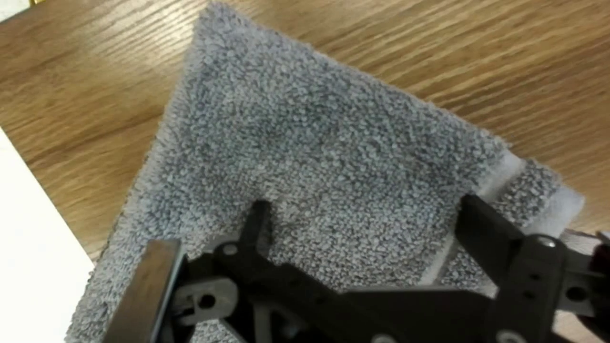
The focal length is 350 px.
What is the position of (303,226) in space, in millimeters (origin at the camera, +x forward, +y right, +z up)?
(169, -2, -26)

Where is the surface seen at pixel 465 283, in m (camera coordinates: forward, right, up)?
(0.172, 0.078, -0.054)

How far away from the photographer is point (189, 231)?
0.170 m

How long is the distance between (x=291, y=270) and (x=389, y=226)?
82 mm

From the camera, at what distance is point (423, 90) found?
170 millimetres

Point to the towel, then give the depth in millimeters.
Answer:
(310, 133), 163 millimeters

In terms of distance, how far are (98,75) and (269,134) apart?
0.084m

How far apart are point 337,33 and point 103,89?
11.2 centimetres

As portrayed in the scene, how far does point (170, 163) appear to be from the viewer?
166 mm

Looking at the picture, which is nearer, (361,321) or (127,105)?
(361,321)

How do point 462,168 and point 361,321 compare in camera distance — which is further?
point 462,168

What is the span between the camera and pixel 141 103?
0.166 m

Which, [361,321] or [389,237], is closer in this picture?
[361,321]

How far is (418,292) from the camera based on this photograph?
0.320 feet

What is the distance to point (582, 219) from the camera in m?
0.189

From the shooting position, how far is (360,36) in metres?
0.164

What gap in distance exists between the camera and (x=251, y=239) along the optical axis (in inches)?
4.95

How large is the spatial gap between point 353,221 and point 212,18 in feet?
0.369
